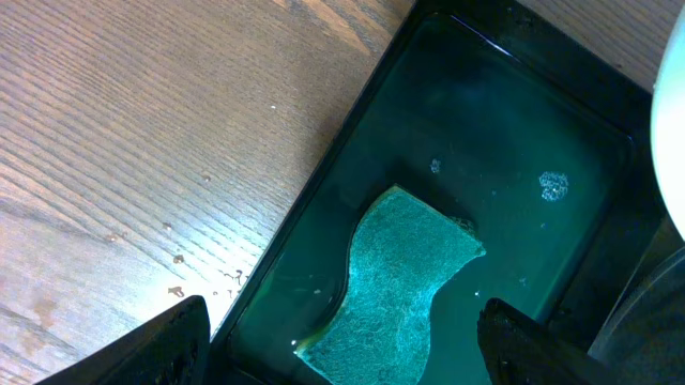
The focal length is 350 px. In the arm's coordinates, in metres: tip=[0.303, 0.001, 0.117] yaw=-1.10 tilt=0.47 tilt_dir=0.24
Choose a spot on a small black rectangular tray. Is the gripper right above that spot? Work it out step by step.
Small black rectangular tray: at (320, 203)
Going straight down, the gripper lands at: (320, 245)
Gap right in the image ≈ -0.001 m
Gap up in the image ≈ 0.027 m
Image right, in the arm's axes = (cos(yaw), sin(yaw)) = (cos(-1.10), sin(-1.10)) = (0.454, -0.891)
Image up, in the arm's axes = (-sin(yaw), cos(yaw)) = (0.891, 0.454)
Move = gap right · image right + gap up · image up = -0.001 · (0.454, -0.891) + 0.027 · (0.891, 0.454) = (0.024, 0.013) m
Target = tip + move = (0.303, 0.001) + (0.024, 0.013) = (0.327, 0.014) m
Length of the move = √(0.024² + 0.013²) = 0.027 m
Lined up (within 0.02 m)? 0.027 ≥ 0.02, so no
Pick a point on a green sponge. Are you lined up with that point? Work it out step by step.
Green sponge: at (396, 283)
Going straight down, the gripper lands at: (320, 245)
Gap right in the image ≈ 0.042 m
Gap up in the image ≈ -0.018 m
Image right, in the arm's axes = (cos(yaw), sin(yaw)) = (cos(-1.10), sin(-1.10)) = (0.454, -0.891)
Image up, in the arm's axes = (-sin(yaw), cos(yaw)) = (0.891, 0.454)
Move = gap right · image right + gap up · image up = 0.042 · (0.454, -0.891) + (-0.018) · (0.891, 0.454) = (0.003, -0.046) m
Target = tip + move = (0.303, 0.001) + (0.003, -0.046) = (0.306, -0.045) m
Length of the move = √(0.003² + (-0.046)²) = 0.046 m
Lined up (within 0.02 m)? 0.046 ≥ 0.02, so no
